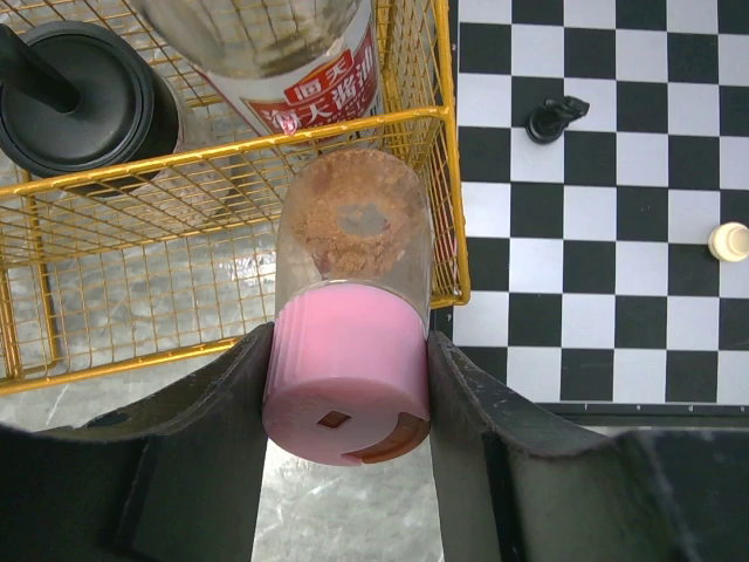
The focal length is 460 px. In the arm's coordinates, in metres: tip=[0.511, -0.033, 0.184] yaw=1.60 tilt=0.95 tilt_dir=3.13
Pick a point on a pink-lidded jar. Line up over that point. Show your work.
Pink-lidded jar: pixel (346, 395)
Where the gripper would land: (354, 338)
Error right in the picture: about -0.001 m
Error up in the picture: about -0.013 m
Picture right, in the arm's axes = (cos(yaw), sin(yaw)) = (cos(1.60), sin(1.60)) = (-0.029, 1.000)
Picture up, in the arm's axes = (-sin(yaw), cos(yaw)) = (-1.000, -0.029)
Move = error right * picture right + error up * picture up = -0.001 * (-0.029, 1.000) + (-0.013) * (-1.000, -0.029) = (0.013, -0.001) m
Target = tip + move = (0.511, -0.033) + (0.013, -0.001) = (0.524, -0.034) m
Length of the move = sqrt(0.013^2 + (-0.001)^2) = 0.013 m
Already lined up (within 0.02 m)? 0.013 < 0.02, so yes
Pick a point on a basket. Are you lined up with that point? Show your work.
Basket: pixel (125, 281)
Where the gripper would land: (354, 338)
Error right in the picture: about -0.154 m
Error up in the picture: about 0.029 m
Picture right, in the arm's axes = (cos(yaw), sin(yaw)) = (cos(1.60), sin(1.60)) = (-0.029, 1.000)
Picture up, in the arm's axes = (-sin(yaw), cos(yaw)) = (-1.000, -0.029)
Move = error right * picture right + error up * picture up = -0.154 * (-0.029, 1.000) + 0.029 * (-1.000, -0.029) = (-0.025, -0.155) m
Target = tip + move = (0.511, -0.033) + (-0.025, -0.155) = (0.486, -0.188) m
Length of the move = sqrt((-0.025)^2 + (-0.155)^2) = 0.157 m
Lined up (within 0.02 m)? 0.157 >= 0.02, so no
